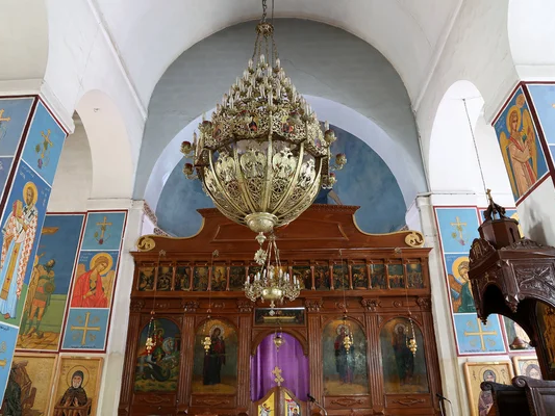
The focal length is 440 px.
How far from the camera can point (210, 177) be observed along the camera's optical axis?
4204 millimetres

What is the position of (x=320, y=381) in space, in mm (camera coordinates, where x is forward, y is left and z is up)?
(7066, -685, -2792)

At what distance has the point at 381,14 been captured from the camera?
8342 millimetres

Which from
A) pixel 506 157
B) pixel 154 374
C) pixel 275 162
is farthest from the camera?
pixel 154 374

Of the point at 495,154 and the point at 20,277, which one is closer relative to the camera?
the point at 20,277

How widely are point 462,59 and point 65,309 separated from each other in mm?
7415

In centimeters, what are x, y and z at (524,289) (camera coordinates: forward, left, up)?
(409, -227, -75)

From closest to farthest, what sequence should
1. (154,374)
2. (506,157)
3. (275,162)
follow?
1. (275,162)
2. (506,157)
3. (154,374)

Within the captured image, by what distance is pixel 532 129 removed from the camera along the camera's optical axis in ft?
14.8

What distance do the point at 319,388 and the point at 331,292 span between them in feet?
5.10

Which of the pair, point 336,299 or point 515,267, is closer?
point 515,267

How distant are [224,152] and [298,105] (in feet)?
2.83

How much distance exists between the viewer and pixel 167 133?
8.64 metres

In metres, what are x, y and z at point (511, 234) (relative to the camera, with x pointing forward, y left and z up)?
(4.64, -2.45, -0.28)

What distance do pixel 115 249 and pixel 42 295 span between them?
1.60 meters

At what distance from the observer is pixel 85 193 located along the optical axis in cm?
875

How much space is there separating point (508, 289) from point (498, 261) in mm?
279

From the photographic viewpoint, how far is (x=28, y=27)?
487 cm

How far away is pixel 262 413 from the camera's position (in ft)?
22.8

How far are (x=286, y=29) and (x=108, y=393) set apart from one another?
787 centimetres

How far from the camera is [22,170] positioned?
4512mm

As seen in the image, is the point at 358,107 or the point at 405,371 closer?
the point at 405,371

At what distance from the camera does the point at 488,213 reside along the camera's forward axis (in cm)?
488
